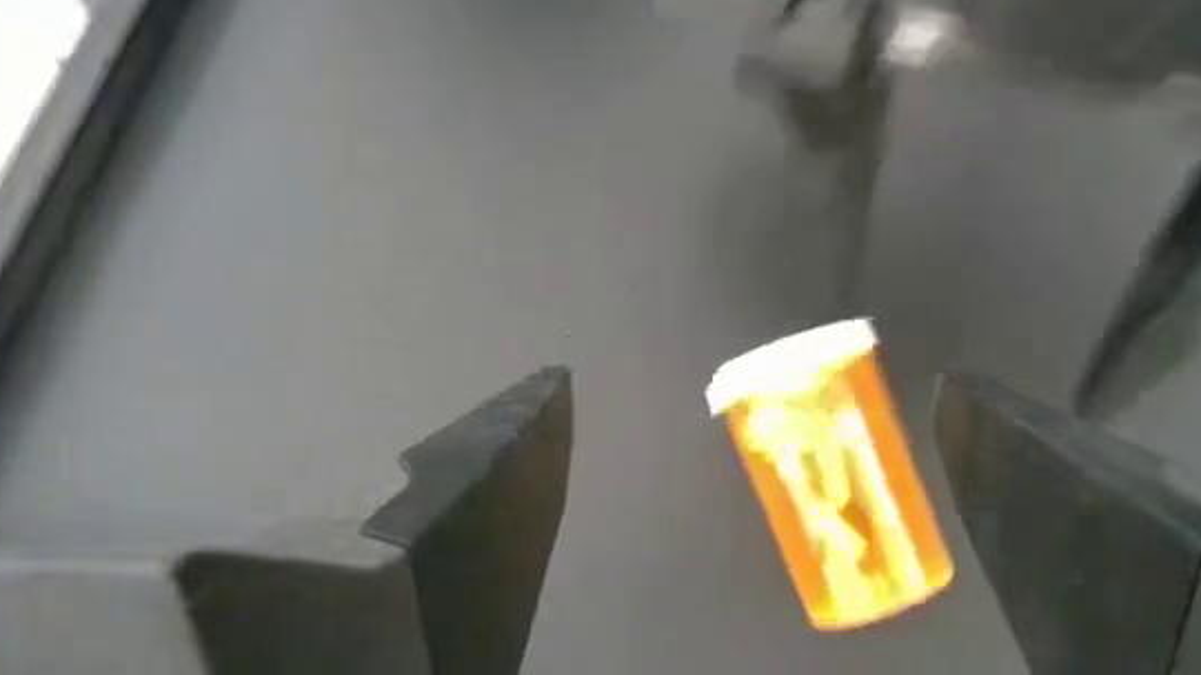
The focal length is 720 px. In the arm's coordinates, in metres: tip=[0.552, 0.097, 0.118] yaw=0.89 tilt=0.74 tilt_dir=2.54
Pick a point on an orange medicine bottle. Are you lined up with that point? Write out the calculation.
Orange medicine bottle: at (798, 394)
Where the gripper would land, going straight down: (747, 478)
Gap right in the image: about 0.013 m
Gap up in the image: about 0.019 m
Image right, in the arm's axes = (cos(yaw), sin(yaw)) = (cos(0.89), sin(0.89)) = (0.629, 0.777)
Image up, in the arm's axes = (-sin(yaw), cos(yaw)) = (-0.777, 0.629)
Move = gap right * image right + gap up * image up = 0.013 * (0.629, 0.777) + 0.019 * (-0.777, 0.629) = (-0.007, 0.022) m
Target = tip + move = (0.552, 0.097) + (-0.007, 0.022) = (0.545, 0.119) m
Length of the move = sqrt((-0.007)^2 + 0.022^2) = 0.023 m
Lined up (within 0.02 m)? 0.023 >= 0.02, so no
